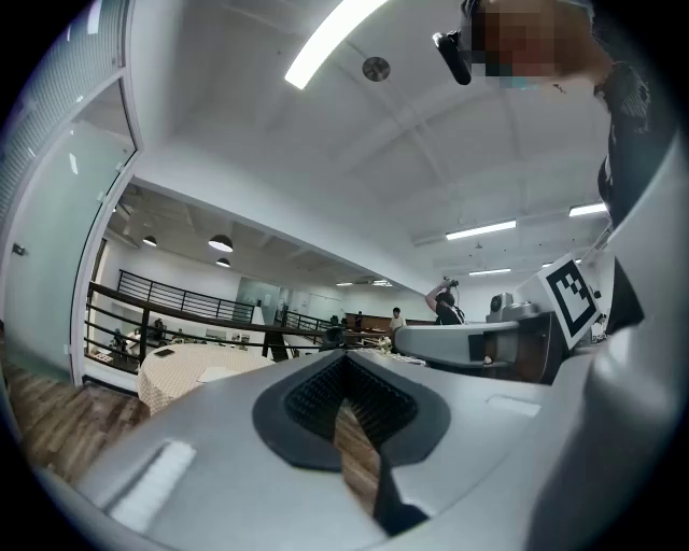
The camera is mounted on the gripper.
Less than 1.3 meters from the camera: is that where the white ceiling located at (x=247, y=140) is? No
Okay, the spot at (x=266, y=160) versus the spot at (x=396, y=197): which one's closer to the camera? The spot at (x=266, y=160)
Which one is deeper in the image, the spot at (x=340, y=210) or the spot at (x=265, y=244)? The spot at (x=265, y=244)
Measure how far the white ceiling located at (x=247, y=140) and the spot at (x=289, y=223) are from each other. 1.50 meters
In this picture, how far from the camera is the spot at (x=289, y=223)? 2.16 meters
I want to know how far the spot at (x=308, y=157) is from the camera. 2.49 meters
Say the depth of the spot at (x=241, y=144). 1.75 meters
